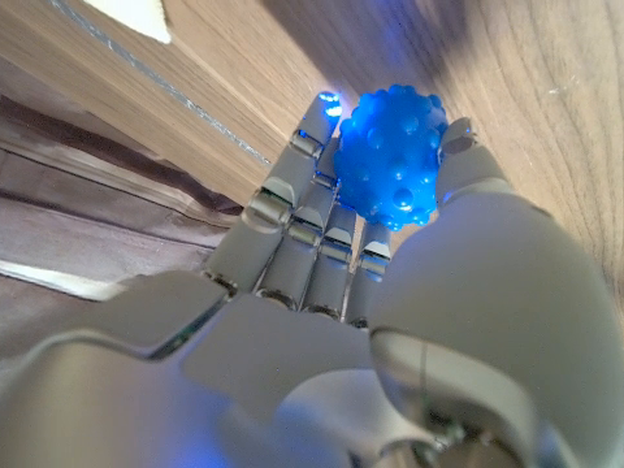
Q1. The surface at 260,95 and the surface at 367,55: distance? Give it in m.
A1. 0.104 m

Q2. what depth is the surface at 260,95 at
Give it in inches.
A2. 9.1 in

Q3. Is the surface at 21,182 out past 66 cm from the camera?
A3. no

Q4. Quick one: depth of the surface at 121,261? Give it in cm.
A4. 48.9 cm

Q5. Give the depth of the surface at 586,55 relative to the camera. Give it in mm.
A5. 104 mm

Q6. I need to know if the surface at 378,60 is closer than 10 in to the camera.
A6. yes

